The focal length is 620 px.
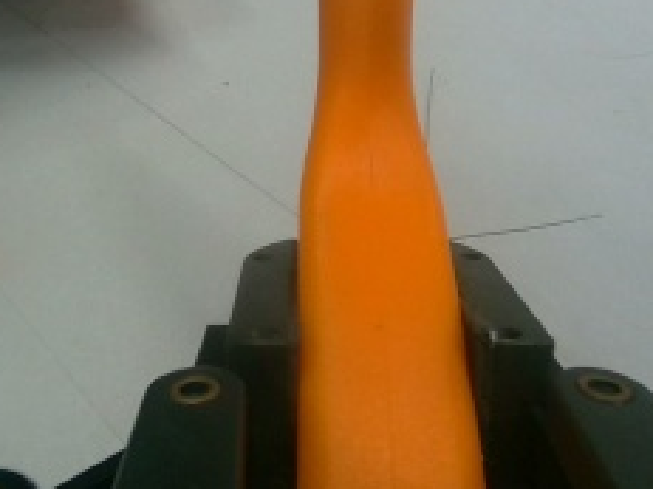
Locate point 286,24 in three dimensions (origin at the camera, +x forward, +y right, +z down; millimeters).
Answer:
(287, -19, -103)

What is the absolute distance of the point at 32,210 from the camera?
23.4 centimetres

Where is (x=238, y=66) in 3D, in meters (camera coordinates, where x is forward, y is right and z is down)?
(0.272, -0.039, -0.079)

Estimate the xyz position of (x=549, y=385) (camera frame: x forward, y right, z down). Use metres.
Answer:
(0.074, 0.027, 0.017)

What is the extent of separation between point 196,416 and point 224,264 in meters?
0.147

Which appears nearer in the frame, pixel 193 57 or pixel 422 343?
pixel 422 343

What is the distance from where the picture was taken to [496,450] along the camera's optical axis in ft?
0.256

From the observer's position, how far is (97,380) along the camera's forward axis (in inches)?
7.42

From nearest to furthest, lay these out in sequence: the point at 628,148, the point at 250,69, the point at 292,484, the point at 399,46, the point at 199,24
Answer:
the point at 292,484, the point at 399,46, the point at 628,148, the point at 250,69, the point at 199,24

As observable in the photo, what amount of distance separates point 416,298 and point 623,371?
11.6cm

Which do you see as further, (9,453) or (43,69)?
(43,69)

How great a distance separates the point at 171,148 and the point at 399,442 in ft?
0.649

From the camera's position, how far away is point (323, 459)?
0.072 m

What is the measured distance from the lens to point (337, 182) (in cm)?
10.0

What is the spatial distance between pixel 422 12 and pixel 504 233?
0.128 meters

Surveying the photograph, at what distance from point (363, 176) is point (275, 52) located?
0.629ft

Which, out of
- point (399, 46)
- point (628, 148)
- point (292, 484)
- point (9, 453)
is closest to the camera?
point (292, 484)

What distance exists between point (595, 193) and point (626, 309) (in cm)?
4.5

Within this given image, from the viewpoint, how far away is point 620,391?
0.071m

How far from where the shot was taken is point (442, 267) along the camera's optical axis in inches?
3.55

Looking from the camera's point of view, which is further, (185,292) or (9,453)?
(185,292)

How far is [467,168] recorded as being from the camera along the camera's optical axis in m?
0.224

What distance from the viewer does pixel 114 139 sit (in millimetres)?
253
